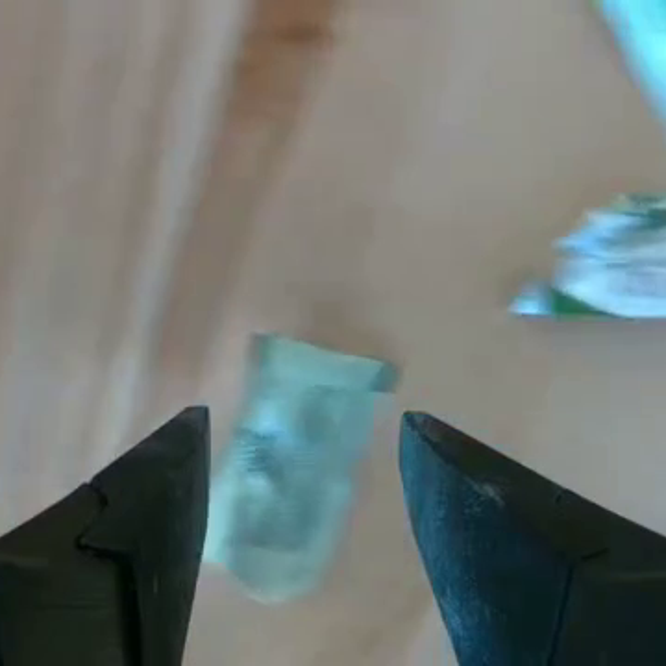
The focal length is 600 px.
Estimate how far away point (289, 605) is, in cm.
15.0
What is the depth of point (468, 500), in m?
0.080
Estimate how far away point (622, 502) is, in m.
0.153
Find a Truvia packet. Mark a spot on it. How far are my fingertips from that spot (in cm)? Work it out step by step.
Where the fingertips would meet: at (315, 443), depth ≈ 11.0 cm
Truvia packet: at (665, 252), depth ≈ 11.7 cm
Forward = object depth − fingertip depth = 11.7 − 11.0 = 0.7 cm
Right of the fingertips ≈ 7.0 cm
Down from the fingertips ≈ -3.6 cm
Total distance = √(forward² + right² + down²) = √(0.7² + 7.0² + (-3.6)²) = 7.9 cm
